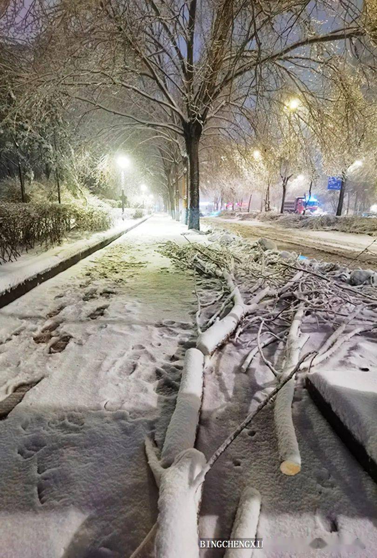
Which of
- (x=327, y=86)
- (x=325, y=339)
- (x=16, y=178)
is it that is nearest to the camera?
(x=325, y=339)

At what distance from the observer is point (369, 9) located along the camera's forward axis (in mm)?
5723

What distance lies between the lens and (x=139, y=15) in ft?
24.5

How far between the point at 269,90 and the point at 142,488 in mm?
9729

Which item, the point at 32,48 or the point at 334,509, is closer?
the point at 334,509

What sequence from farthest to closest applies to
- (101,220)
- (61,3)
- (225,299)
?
(101,220), (61,3), (225,299)

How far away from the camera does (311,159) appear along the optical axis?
1059 cm

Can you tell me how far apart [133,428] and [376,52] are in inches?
481

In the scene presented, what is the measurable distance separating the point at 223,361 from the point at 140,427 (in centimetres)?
106

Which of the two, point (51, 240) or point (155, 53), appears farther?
point (155, 53)

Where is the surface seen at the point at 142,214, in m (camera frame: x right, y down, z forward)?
(-4.69, -6.57, 26.86)

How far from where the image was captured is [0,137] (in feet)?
42.8

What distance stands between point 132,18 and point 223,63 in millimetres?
4095

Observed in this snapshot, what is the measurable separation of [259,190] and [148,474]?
91.0 feet

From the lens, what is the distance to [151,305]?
13.0ft

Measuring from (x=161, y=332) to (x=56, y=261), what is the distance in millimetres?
3630

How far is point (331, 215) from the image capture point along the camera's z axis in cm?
1934

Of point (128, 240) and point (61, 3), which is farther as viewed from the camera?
point (128, 240)

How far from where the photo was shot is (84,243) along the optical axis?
7.84 meters

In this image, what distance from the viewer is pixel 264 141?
1183 centimetres

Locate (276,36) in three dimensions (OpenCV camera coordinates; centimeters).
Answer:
(209, -578, 632)

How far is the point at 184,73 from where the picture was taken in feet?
37.8

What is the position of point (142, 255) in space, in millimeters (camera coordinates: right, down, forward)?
(-1374, -683, 7871)
